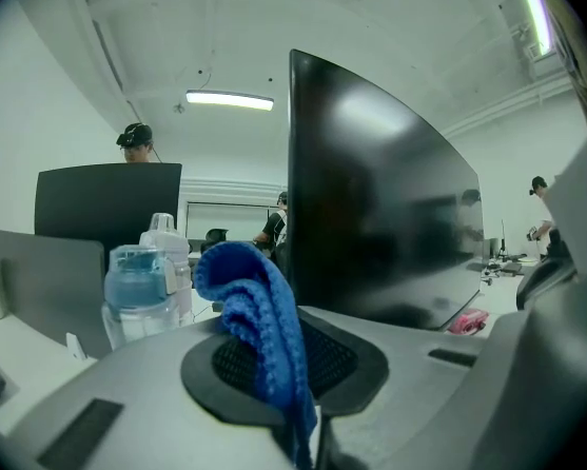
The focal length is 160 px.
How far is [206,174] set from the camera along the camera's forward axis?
2791 mm

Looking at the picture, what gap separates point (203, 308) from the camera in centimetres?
52.6

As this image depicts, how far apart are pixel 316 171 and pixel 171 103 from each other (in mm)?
3477

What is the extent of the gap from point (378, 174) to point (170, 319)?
0.828 ft

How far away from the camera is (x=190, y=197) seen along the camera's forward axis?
2.902m

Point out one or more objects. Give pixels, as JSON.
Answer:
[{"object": "blue cloth", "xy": [260, 322]}]

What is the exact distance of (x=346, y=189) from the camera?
12.7 centimetres

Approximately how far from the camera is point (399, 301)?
158mm

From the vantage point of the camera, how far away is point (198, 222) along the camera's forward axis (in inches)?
118.14

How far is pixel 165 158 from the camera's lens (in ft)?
8.132

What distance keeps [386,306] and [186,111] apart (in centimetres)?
360.0

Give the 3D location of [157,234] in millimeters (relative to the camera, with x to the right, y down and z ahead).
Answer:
(-177, 0, 167)

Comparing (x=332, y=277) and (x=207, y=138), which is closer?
(x=332, y=277)

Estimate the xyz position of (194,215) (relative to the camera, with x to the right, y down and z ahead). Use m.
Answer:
(-2.078, -0.406, 2.972)

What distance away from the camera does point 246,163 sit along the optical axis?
3056 mm

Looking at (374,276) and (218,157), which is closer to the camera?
(374,276)

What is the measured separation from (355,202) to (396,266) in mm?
84

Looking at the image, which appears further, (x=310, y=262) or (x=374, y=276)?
(x=374, y=276)
